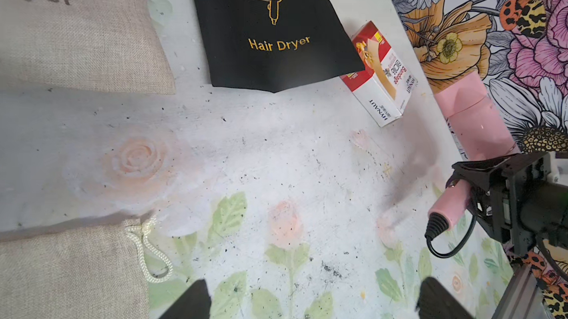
Input: The beige pouch @ (x=45, y=6) would fall on which page of a book spread, left or right, if the image is printed mirrored?
Output: right
Input: For which would a laser rangefinder at the camera measure a longer light flight time: the black pouch @ (x=277, y=42) or the beige pouch @ (x=45, y=6)?
Output: the black pouch
Input: In an unmirrored copy of the camera image, which side of the beige pouch @ (x=45, y=6) would the black pouch @ (x=277, y=42) appear on: right or left?
Output: right
Input: Which way should the camera pan to bring the red bandage box @ (x=381, y=86) to the centre of the view, left or right?
Output: right
Input: Would cropping away the left half of this picture keep the red bandage box @ (x=381, y=86) in view?
Output: yes
